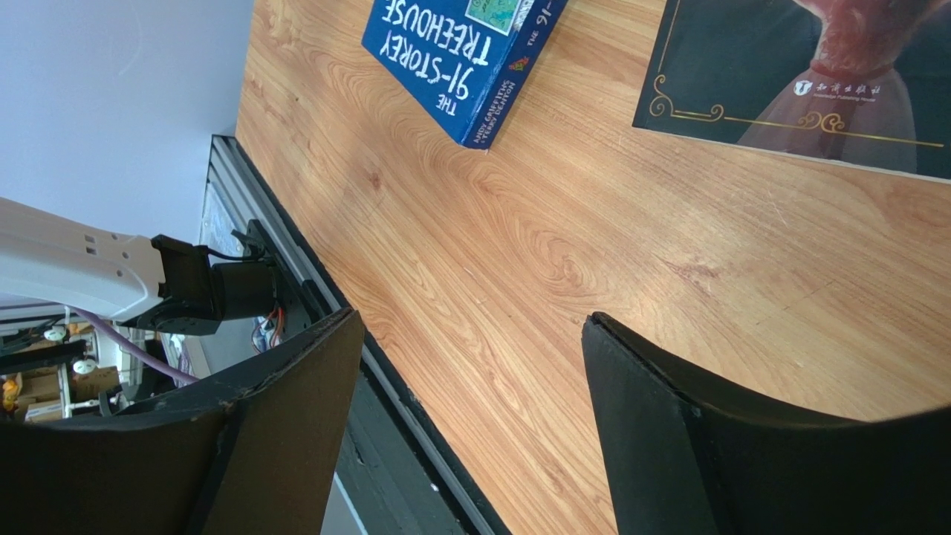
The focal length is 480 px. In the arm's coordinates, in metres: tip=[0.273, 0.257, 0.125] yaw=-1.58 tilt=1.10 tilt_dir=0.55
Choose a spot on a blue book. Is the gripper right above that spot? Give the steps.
Blue book: pixel (457, 47)
Going straight down, the gripper lands at: (641, 297)
Gap right in the picture ≈ -0.095 m
Gap up in the picture ≈ 0.139 m
Picture right, in the arm's axes = (cos(yaw), sin(yaw)) = (cos(-1.58), sin(-1.58)) = (-0.009, -1.000)
Picture up, in the arm's axes = (-sin(yaw), cos(yaw)) = (1.000, -0.009)
Move = gap right · picture right + gap up · picture up = -0.095 · (-0.009, -1.000) + 0.139 · (1.000, -0.009) = (0.140, 0.094) m
Target = tip + move = (0.273, 0.257) + (0.140, 0.094) = (0.413, 0.351) m
Distance to move = √(0.140² + 0.094²) = 0.169 m
Lined up (within 0.02 m)? 0.169 ≥ 0.02, so no
